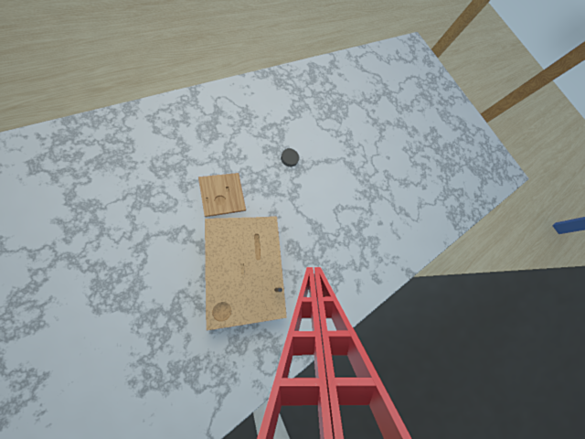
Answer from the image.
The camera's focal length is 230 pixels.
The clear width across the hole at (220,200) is 0.021 meters.
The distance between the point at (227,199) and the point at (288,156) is 0.162 meters.
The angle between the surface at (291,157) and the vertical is 90 deg.
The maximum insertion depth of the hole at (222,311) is 0.011 meters.
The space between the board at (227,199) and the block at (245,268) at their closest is 0.015 meters.
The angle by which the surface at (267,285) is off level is 0 deg.
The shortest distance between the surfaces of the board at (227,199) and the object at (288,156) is 0.098 meters.
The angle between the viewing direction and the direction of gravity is 22 deg.
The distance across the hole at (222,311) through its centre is 0.028 meters.
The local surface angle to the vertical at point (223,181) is 89 deg.
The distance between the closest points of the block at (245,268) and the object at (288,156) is 0.131 meters.
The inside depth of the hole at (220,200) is 0.006 meters.
